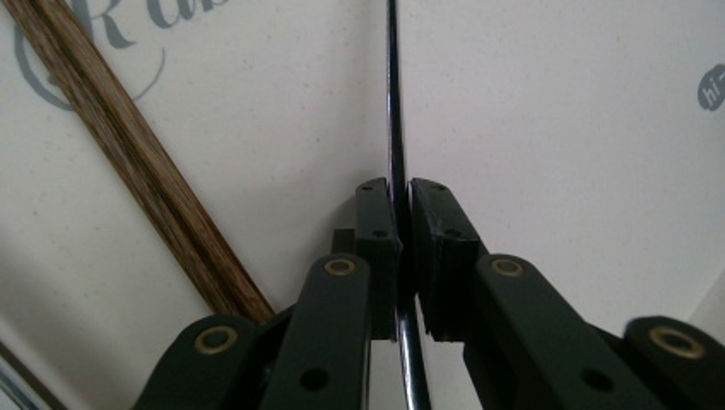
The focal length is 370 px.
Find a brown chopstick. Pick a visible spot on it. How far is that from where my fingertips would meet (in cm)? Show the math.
Where the fingertips would meet: at (395, 211), depth: about 11.2 cm
Brown chopstick: at (106, 110), depth: about 8.3 cm
Ahead = object depth - fingertip depth = 8.3 - 11.2 = -2.9 cm
Right of the fingertips: about -6.7 cm
Down from the fingertips: about -2.3 cm
Distance = sqrt(ahead^2 + right^2 + down^2) = sqrt((-2.9)^2 + (-6.7)^2 + (-2.3)^2) = 7.7 cm
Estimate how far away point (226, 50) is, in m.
0.096
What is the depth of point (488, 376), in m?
0.068
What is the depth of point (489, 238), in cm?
12.8
